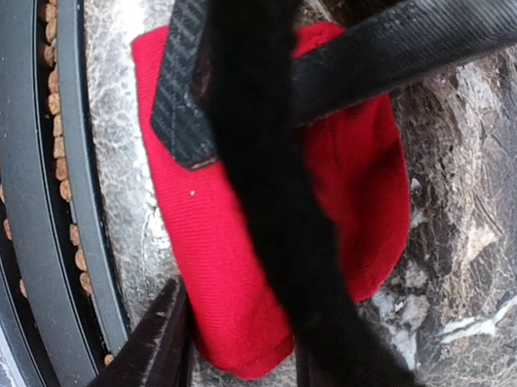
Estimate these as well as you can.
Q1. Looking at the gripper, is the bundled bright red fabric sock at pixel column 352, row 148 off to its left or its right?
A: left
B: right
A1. B: right

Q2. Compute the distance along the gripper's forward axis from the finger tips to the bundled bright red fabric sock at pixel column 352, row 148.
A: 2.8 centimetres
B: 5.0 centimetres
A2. A: 2.8 centimetres

